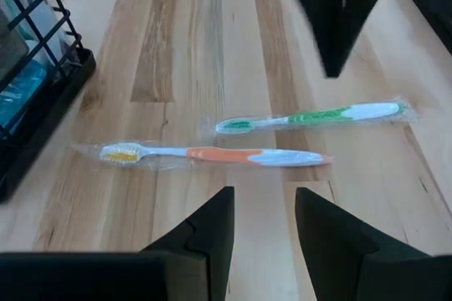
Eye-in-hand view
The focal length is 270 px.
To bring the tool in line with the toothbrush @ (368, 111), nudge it right.
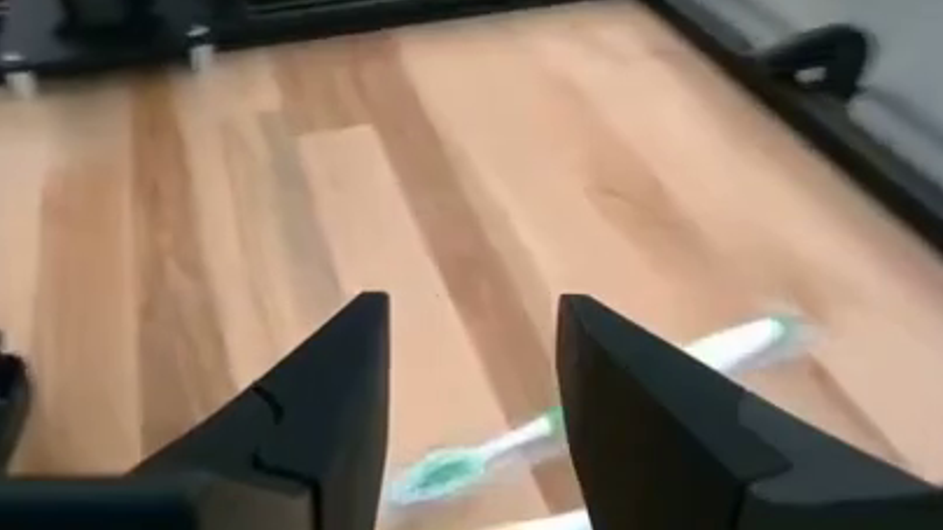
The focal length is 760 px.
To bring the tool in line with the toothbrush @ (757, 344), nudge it right.
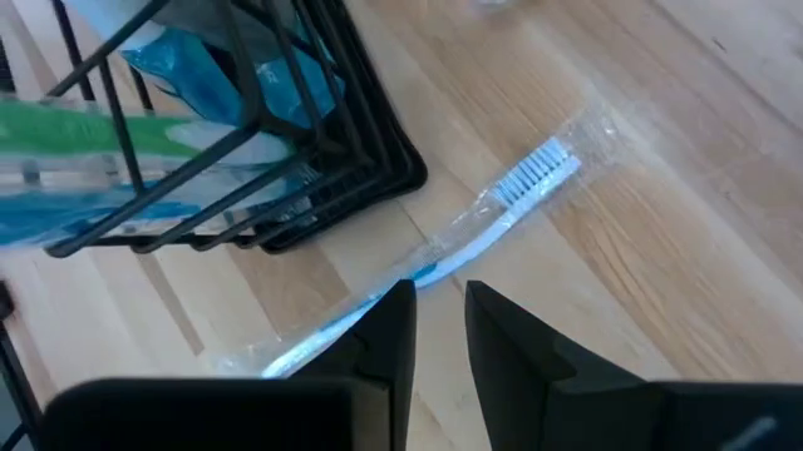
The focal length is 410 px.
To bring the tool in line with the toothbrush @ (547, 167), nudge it right.
